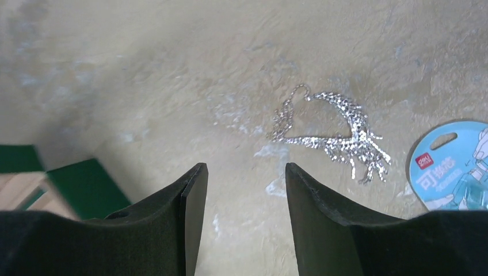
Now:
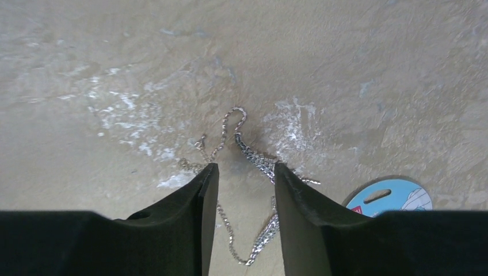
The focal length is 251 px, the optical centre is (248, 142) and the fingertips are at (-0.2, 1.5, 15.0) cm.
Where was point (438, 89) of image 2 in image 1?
[473, 34]
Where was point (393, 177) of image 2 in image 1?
[455, 120]
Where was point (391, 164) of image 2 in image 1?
[448, 109]
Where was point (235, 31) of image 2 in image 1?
[290, 37]
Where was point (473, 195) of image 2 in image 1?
out of view
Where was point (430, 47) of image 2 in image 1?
[450, 3]
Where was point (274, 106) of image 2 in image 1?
[327, 81]
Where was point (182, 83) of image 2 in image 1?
[261, 79]
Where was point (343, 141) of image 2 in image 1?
[393, 96]
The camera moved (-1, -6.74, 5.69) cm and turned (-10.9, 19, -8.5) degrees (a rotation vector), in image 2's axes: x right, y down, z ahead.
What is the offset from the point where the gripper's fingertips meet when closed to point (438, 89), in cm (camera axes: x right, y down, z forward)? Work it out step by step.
Same point in image 1: (473, 34)
Lens distortion: small
Without the rotation = (473, 34) rotated by (10.9, -19, 8.5) degrees = (379, 28)
Shift in y = 28 - 89 = -61 px
Pixels from centre = 28 - 142 = -114 px
Depth = (focal length × move down - pixels from centre × move ahead) / shift = (251 × (-6.74) - (-114) × 5.69) / (-61) = (-1691.74 - (-648.66)) / (-61) = -1043.08 / (-61) = 17.1 cm
Right of the camera = (x - centre x) × depth / focal length = (438 - 248) × 17.1 / 251 = 12.9 cm
Down from the camera = (y - centre y) × depth / focal length = (89 - 142) × 17.1 / 251 = -3.6 cm
From the fingertips = (right, down, depth) - fingertips = (12.9, -3.6, 17.1) - (-0.2, 1.5, 15.0) = (13.1, -5.1, 2.1) cm
Would closing now pinch that exact spot? no
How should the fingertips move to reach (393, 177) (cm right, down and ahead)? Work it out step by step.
Same point in image 1: (455, 120)
Lens distortion: small
Without the rotation = (455, 120) rotated by (10.9, -19, 8.5) degrees = (349, 100)
Shift in y = 100 - 177 = -77 px
Pixels from centre = 100 - 142 = -42 px
Depth = (focal length × move down - pixels from centre × move ahead) / shift = (251 × (-6.74) - (-42) × 5.69) / (-77) = (-1691.74 - (-238.98)) / (-77) = -1452.76 / (-77) = 18.9 cm
Right of the camera ≈ 11.1 cm
Down from the camera ≈ 2.7 cm
From the fingertips = (right, down, depth) - fingertips = (11.1, 2.7, 18.9) - (-0.2, 1.5, 15.0) = (11.3, 1.2, 3.9) cm
Would closing now pinch that exact spot? no
